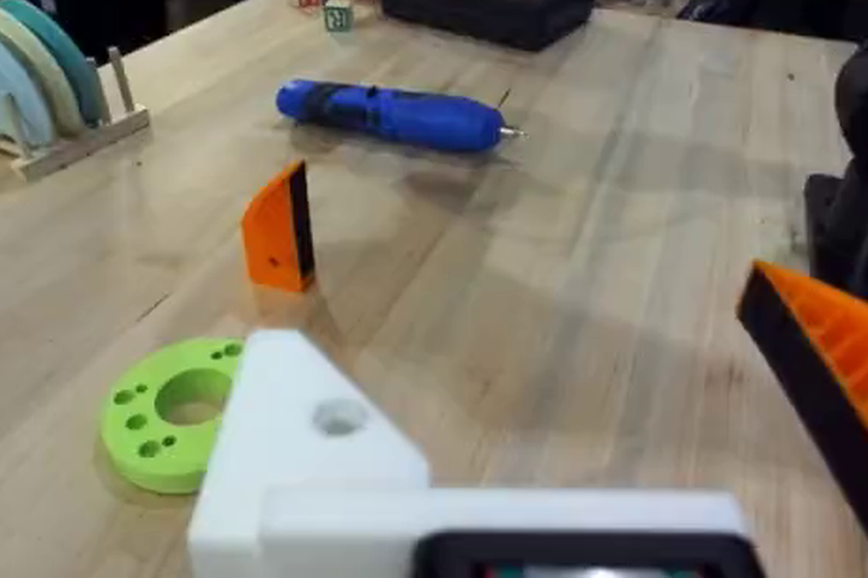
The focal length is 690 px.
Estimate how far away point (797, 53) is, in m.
0.81
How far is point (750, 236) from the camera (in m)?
0.50
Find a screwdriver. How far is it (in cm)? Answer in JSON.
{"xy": [430, 119], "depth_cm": 57.3}
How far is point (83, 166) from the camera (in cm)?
56.8
